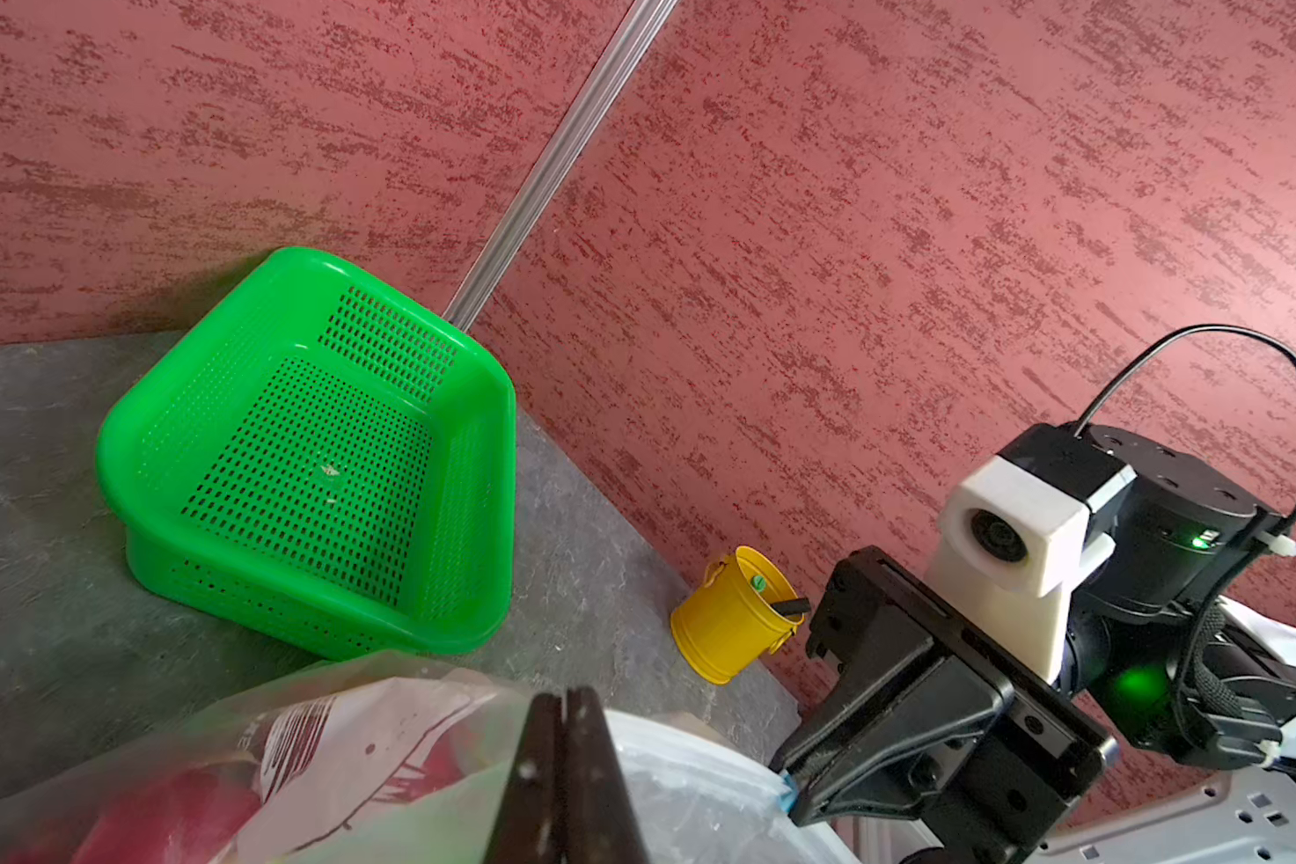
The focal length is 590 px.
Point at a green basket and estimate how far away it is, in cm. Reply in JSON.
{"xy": [309, 451], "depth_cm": 52.9}
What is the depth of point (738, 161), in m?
0.747
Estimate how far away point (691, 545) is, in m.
0.836
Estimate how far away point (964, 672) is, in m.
0.215
